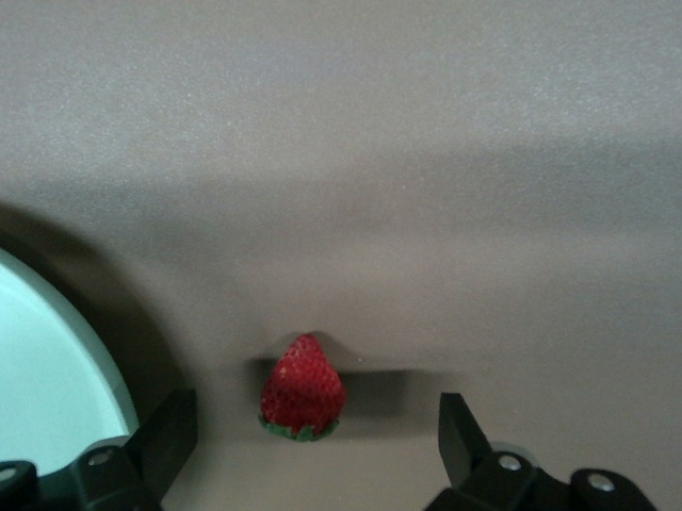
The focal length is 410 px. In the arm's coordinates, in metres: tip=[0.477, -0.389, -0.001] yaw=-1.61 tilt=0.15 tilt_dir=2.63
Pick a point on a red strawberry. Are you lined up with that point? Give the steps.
Red strawberry: pixel (303, 390)
Going straight down, the gripper lands at: (318, 416)
Error right in the image ≈ -0.003 m
Error up in the image ≈ 0.020 m
Image right, in the arm's axes = (cos(yaw), sin(yaw)) = (cos(-1.61), sin(-1.61)) = (-0.039, -0.999)
Image up, in the arm's axes = (-sin(yaw), cos(yaw)) = (0.999, -0.039)
Move = error right × image right + error up × image up = -0.003 × (-0.039, -0.999) + 0.020 × (0.999, -0.039) = (0.020, 0.002) m
Goal = tip + move = (0.477, -0.389) + (0.020, 0.002) = (0.497, -0.387) m
Distance to move = √(0.020² + 0.002²) = 0.02010 m
Lined up (within 0.02 m)? 0.02010 ≥ 0.02, so no
